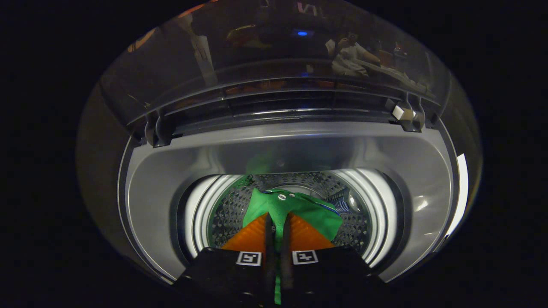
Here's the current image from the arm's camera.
proximity winner the spot at <315, 244> vs the spot at <303, 223>:
the spot at <315, 244>
the spot at <296, 245> camera depth:
3.2 inches
depth of the spot at <317, 243>:
3.2 inches
depth reading for the spot at <267, 247>:
3.1 inches
distance from camera to the spot at <251, 244>:
3.2 inches
